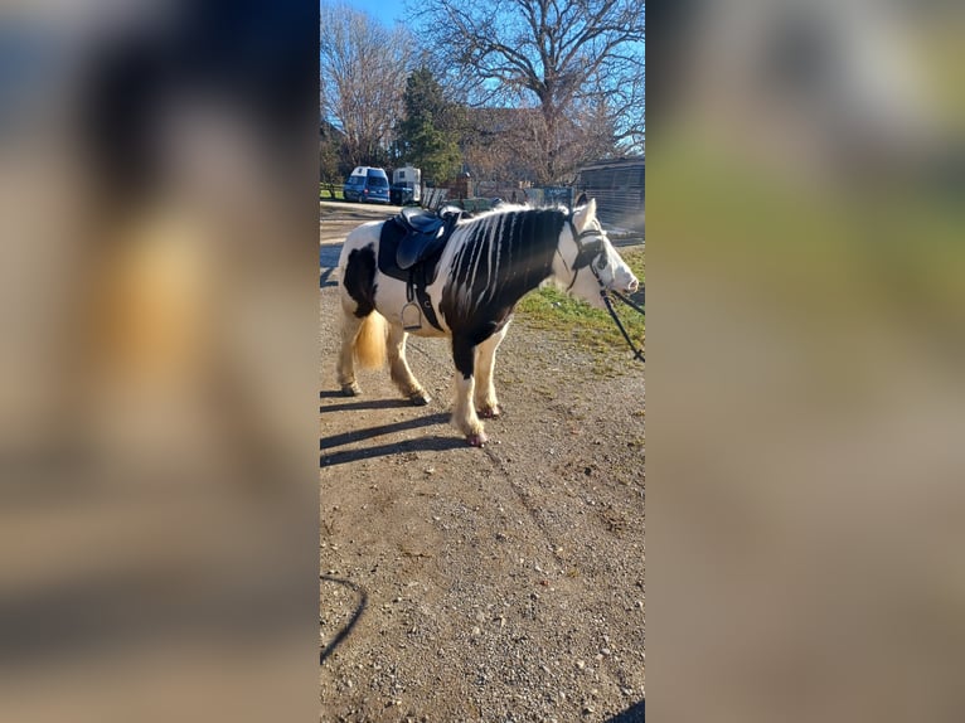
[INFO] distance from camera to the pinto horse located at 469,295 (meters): 3.8
